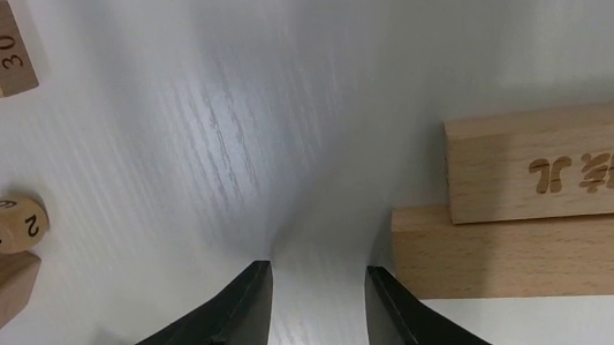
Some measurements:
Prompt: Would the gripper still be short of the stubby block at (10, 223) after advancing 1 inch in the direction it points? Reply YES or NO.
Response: NO.

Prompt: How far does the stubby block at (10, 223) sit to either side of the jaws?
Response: 3.9 inches left.

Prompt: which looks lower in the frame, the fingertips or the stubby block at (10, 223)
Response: The fingertips.

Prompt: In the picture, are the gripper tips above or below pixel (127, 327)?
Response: Above.

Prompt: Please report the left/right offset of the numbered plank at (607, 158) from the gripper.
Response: 2.8 inches right.

